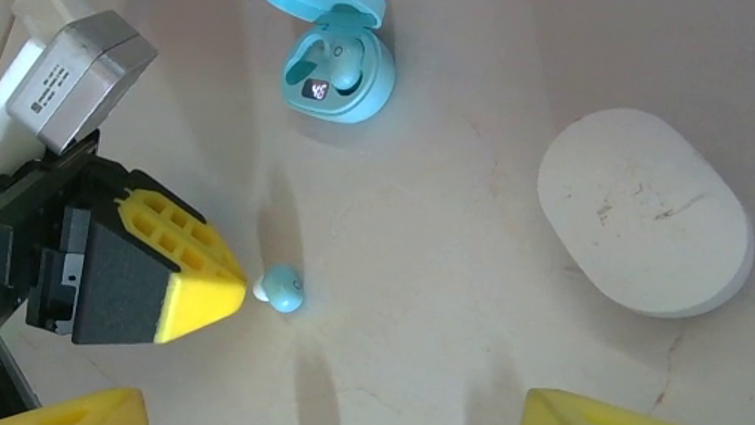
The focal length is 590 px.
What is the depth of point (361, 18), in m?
0.247
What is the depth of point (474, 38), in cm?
22.6
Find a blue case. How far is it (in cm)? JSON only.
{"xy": [332, 60], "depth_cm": 24.2}
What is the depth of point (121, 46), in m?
0.194
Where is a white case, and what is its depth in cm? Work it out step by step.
Position in the image: (645, 212)
Edges: (581, 270), (708, 162)
Size in pixels = sqrt((708 - 581)^2 + (270 - 162)^2) = 167 px
Physical size: about 4.0 cm
Distance = focal length * physical size / size in pixels = 590 * 4.0 / 167 = 14.1 cm
